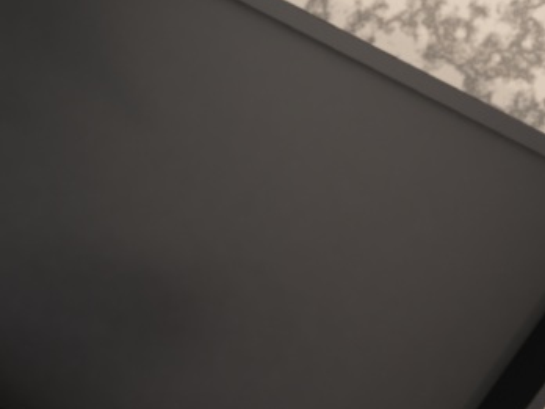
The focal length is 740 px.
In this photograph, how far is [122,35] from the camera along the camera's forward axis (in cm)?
25.2

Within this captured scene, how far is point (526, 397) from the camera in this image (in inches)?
11.33

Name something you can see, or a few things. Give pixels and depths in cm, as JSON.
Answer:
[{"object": "tray", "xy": [168, 223], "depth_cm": 27.7}]

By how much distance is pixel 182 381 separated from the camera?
0.983 feet

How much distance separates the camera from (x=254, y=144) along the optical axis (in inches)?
10.59

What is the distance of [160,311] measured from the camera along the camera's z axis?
289 mm

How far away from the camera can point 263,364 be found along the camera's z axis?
0.299 m

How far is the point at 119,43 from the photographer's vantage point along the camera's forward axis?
25.3 cm

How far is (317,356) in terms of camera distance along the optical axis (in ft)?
0.983
